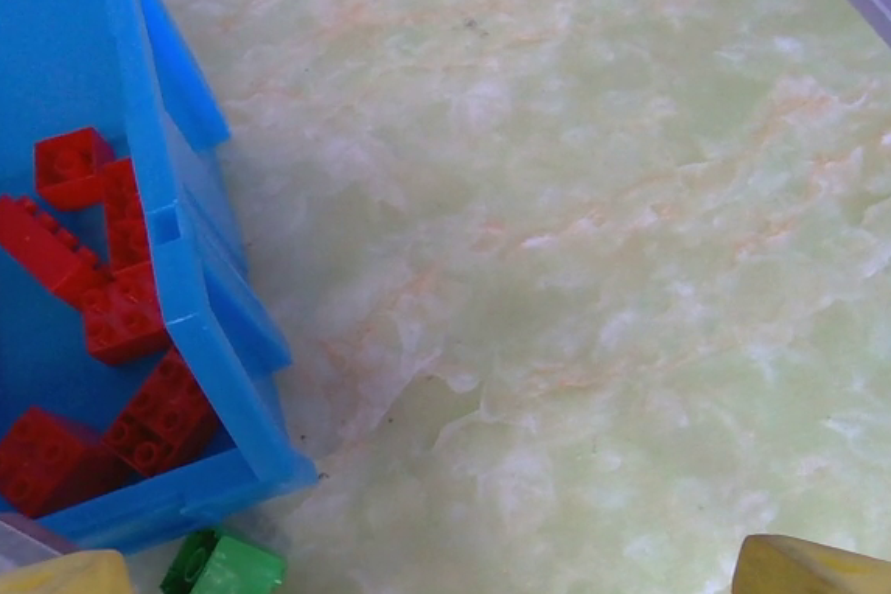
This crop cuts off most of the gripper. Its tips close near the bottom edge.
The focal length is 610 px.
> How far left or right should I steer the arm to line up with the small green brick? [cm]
Looks like 7.6 centimeters left.
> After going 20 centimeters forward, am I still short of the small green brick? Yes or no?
No
